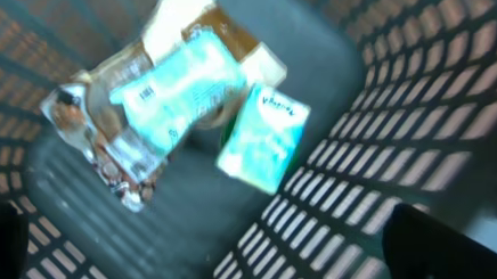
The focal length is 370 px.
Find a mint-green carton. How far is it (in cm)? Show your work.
Position in the image: (262, 140)
Edge pixels: (245, 181), (285, 94)
Apparent span = sqrt((285 - 245)^2 + (181 - 94)^2) = 96 px
Physical span ≈ 7.8 cm
Depth = focal length * physical span / apparent span = 370 * 7.8 / 96 = 30.1 cm
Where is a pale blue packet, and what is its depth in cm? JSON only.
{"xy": [174, 92], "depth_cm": 37.5}
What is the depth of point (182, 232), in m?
0.40
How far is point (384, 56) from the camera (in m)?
0.36
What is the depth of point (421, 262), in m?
0.08
